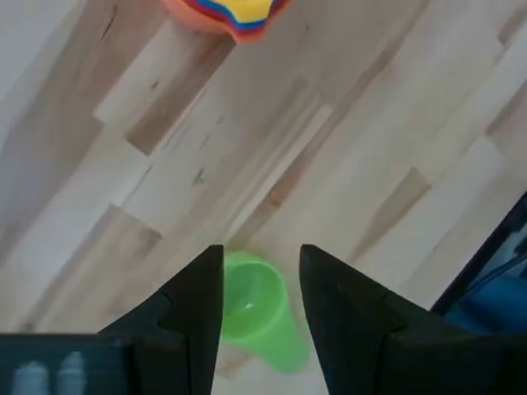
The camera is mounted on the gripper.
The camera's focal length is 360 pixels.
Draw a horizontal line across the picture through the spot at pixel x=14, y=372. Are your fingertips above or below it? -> The fingertips appear above the spot at pixel x=14, y=372 in the picture.
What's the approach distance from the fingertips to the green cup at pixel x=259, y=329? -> 0.122 m or so.
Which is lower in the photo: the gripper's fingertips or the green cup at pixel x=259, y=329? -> The green cup at pixel x=259, y=329 is lower in the photo.
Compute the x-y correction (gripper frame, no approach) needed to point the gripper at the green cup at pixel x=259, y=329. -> The gripper should go 0.009 m to the right and 0.127 m down.
